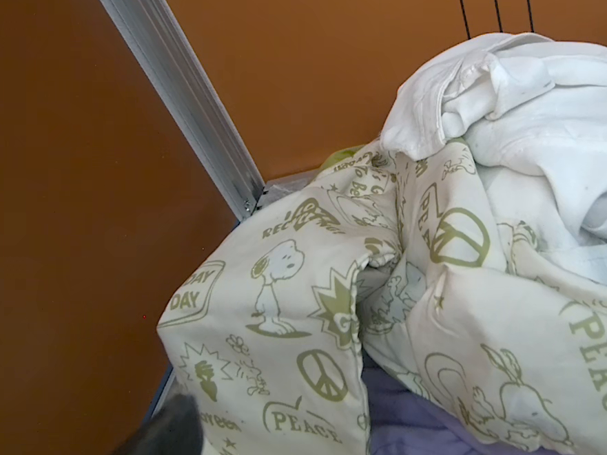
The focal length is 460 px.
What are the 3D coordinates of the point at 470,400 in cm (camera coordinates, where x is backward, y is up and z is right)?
(-20.5, -7.2, 7.4)

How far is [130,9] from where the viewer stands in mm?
629

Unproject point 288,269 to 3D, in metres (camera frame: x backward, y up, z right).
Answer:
(-0.267, -0.020, -0.005)

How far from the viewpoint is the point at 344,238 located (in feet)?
0.87

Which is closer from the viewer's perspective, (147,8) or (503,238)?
(503,238)

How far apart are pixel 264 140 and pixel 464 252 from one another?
0.56 m

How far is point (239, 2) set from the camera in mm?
607

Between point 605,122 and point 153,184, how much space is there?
1.762 ft

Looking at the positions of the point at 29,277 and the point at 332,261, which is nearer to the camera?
the point at 332,261

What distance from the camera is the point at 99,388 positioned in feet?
1.70

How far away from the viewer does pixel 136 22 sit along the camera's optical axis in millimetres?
636

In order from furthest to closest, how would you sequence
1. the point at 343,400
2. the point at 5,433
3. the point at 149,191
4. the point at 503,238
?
1. the point at 149,191
2. the point at 5,433
3. the point at 343,400
4. the point at 503,238

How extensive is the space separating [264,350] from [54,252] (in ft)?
0.99

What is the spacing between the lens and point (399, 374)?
0.902ft

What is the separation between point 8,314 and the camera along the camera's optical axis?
46.0cm

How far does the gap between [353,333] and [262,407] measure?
85 mm

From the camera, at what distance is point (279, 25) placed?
0.61 m

